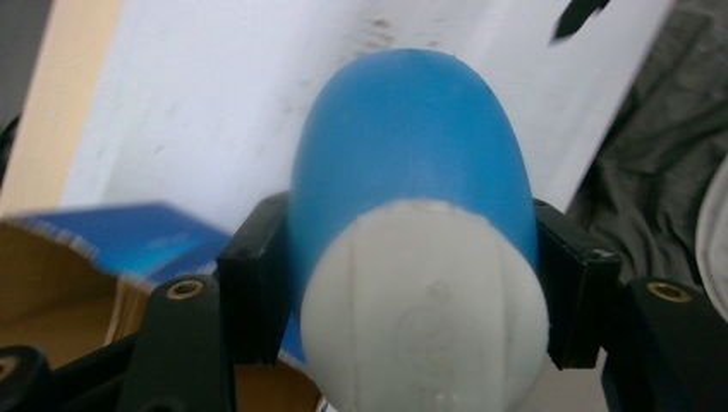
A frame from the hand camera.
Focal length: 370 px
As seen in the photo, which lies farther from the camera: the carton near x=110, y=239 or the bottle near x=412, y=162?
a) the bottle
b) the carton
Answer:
b
